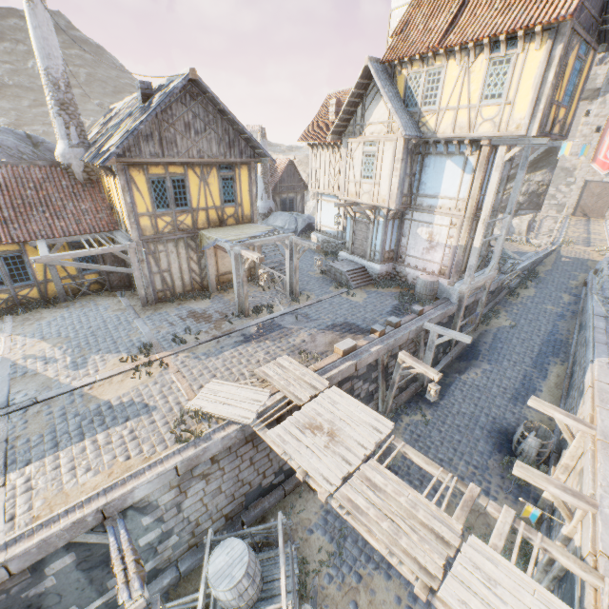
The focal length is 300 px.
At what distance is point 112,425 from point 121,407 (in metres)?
0.62

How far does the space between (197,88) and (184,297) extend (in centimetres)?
868

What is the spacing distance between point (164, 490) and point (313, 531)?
4389 millimetres

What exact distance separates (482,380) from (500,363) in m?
1.59

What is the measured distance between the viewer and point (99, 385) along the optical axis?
9.05 m

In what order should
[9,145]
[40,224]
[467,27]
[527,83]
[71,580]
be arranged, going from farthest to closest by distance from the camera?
1. [9,145]
2. [40,224]
3. [467,27]
4. [527,83]
5. [71,580]

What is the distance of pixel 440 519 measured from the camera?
18.5 ft

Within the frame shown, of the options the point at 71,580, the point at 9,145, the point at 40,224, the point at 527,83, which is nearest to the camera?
the point at 71,580

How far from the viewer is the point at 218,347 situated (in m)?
10.9

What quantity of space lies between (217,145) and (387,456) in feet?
46.0

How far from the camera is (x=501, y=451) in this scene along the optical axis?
1104 centimetres

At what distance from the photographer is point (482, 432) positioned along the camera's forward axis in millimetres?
11789

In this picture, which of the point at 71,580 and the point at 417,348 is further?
the point at 417,348

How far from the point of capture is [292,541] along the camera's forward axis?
24.3 ft

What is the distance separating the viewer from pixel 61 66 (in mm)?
12828

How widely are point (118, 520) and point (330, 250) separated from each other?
59.4 feet

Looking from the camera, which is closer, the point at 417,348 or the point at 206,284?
the point at 417,348

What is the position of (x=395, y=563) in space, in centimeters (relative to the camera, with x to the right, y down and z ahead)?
(150, 429, 504)

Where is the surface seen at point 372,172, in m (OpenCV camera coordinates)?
(3.37, -6.53, 15.09)

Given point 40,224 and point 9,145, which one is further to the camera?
point 9,145

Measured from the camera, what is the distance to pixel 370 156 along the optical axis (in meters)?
14.9

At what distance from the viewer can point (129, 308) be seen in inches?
531

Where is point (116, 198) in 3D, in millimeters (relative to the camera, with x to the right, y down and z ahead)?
(-7951, -4489, 12883)
